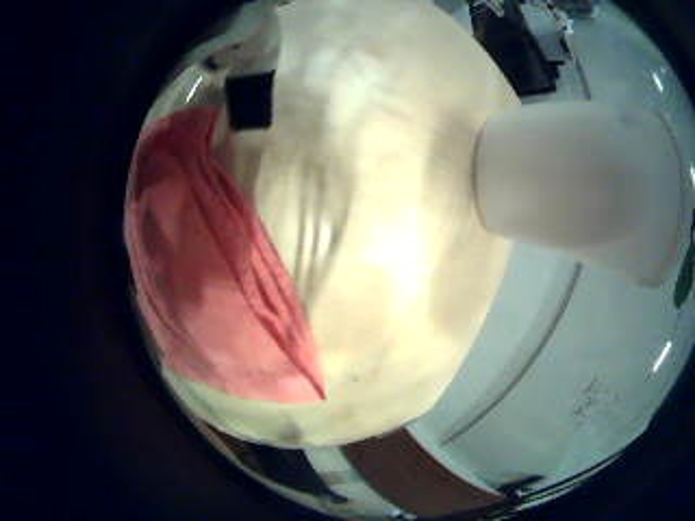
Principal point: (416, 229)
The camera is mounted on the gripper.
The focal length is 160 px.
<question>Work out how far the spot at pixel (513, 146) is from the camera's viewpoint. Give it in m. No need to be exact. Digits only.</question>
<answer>0.12</answer>
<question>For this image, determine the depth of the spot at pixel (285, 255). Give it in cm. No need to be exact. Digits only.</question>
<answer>8</answer>
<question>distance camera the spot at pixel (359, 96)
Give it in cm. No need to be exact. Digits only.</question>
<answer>8</answer>
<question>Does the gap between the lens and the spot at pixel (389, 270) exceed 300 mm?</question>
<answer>No.</answer>
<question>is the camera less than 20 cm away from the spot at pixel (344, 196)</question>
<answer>Yes.</answer>
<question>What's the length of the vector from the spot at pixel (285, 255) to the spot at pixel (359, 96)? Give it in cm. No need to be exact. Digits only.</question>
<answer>11</answer>
